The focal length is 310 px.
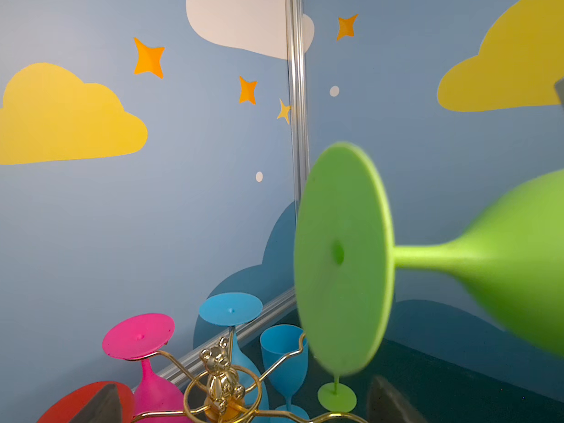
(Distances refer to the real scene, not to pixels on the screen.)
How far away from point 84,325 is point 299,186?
63.1 centimetres

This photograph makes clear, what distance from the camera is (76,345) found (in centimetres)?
47.3

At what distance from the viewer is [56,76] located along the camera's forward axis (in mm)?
419

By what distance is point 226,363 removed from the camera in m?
0.241

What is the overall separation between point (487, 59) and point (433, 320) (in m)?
0.530

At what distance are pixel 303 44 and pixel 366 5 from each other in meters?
0.173

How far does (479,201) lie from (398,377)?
1.250ft

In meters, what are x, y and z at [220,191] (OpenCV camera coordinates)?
(-0.145, -0.040, 0.697)

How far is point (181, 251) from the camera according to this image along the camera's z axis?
0.625 m

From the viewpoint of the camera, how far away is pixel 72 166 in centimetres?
44.5

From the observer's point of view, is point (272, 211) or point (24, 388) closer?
point (24, 388)

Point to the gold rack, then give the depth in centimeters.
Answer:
[221,381], 24.3 centimeters

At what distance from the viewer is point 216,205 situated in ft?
2.267

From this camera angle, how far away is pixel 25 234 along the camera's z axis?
15.87 inches

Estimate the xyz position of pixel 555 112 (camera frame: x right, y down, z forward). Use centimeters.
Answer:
(46.0, -15.8, 60.1)

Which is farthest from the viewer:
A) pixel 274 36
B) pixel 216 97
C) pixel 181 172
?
pixel 274 36

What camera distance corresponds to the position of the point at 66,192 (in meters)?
0.442

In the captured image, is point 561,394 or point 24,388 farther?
point 561,394
